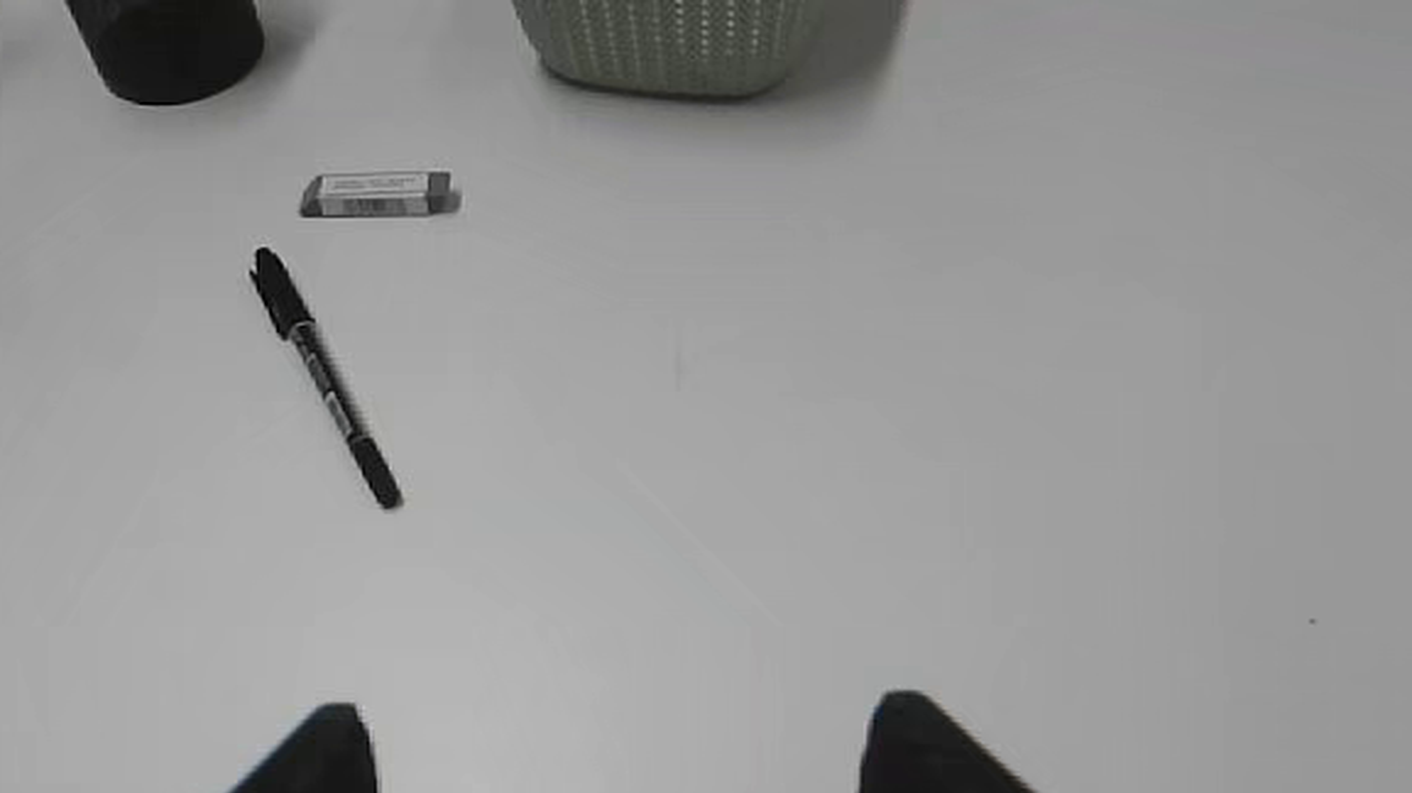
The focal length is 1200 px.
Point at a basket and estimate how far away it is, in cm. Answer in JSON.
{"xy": [654, 47], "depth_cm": 50.1}
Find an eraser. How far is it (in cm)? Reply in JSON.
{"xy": [370, 194], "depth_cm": 49.1}
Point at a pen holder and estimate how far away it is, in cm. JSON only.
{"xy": [157, 50], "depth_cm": 52.6}
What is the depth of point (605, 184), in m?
0.502
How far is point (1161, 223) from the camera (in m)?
0.470
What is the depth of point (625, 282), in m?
0.469
